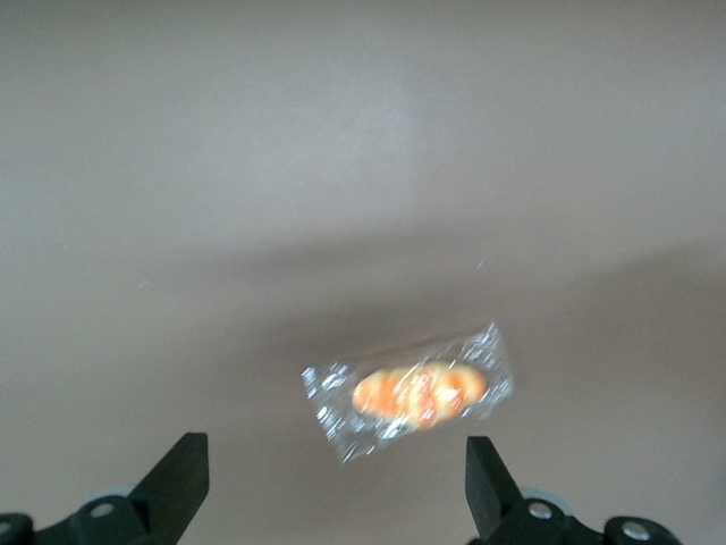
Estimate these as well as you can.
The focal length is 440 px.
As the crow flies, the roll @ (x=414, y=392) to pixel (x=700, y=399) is 34.5 cm.
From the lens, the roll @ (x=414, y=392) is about 44.7 cm away.
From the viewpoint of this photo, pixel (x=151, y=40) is 38.7 cm away.
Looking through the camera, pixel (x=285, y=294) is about 44.7 cm away.
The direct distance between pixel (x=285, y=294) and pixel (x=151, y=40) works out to 25.9 cm.
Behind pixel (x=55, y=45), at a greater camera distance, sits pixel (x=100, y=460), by 8.7 cm.
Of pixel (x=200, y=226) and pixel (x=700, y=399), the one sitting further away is pixel (x=700, y=399).
